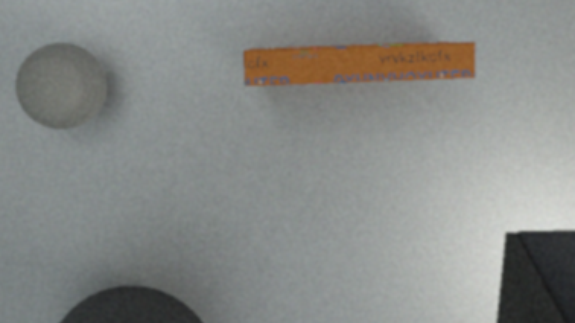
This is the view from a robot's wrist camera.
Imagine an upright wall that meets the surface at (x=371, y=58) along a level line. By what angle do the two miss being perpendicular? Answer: ~0 degrees
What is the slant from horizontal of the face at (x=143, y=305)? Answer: ~90 degrees
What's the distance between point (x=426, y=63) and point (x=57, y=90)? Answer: ~0.158 m
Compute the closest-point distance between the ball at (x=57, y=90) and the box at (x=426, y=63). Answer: ~0.067 m
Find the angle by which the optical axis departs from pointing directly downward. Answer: ~10 degrees
